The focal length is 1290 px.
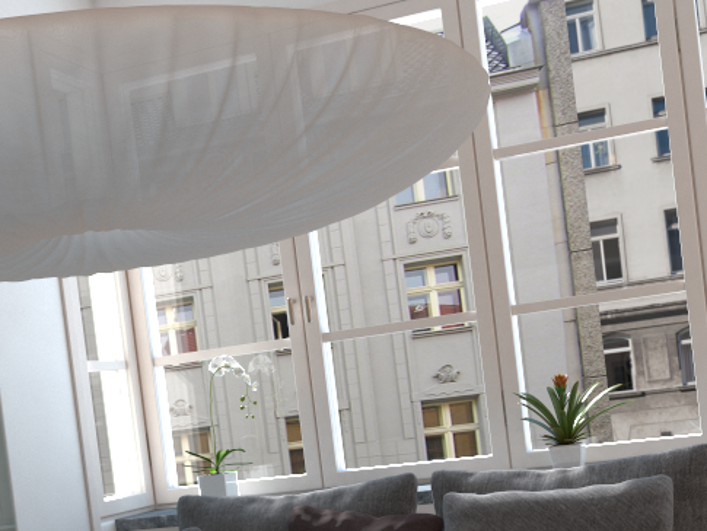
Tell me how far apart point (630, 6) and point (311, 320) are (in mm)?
57746

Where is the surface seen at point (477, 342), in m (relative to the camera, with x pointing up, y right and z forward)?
(-3.62, 5.81, 61.24)

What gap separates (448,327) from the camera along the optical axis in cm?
6189

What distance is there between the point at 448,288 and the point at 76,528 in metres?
58.0

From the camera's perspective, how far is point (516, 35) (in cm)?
6108

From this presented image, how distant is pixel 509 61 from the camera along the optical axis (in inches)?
2410

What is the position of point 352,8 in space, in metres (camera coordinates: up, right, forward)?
(0.88, -0.01, 4.70)

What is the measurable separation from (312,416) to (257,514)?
68 cm

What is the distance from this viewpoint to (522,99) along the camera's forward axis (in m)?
61.0

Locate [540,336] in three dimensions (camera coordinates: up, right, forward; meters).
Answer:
(-3.29, 8.54, 60.03)

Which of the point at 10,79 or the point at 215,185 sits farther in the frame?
the point at 215,185

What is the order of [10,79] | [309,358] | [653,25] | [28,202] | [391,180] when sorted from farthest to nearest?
[653,25] → [309,358] → [391,180] → [28,202] → [10,79]

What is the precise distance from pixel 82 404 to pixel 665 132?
56.9 m

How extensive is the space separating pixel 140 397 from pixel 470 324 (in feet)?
187

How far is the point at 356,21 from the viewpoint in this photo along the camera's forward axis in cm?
183

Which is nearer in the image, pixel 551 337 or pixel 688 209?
pixel 688 209

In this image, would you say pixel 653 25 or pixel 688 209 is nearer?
pixel 688 209

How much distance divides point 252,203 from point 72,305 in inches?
99.7

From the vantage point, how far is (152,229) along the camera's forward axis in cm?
221

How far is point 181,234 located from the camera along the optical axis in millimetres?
2336

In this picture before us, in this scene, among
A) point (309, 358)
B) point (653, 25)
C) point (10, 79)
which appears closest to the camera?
point (10, 79)

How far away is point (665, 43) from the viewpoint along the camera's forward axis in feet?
14.3

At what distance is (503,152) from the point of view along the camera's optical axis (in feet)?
14.8
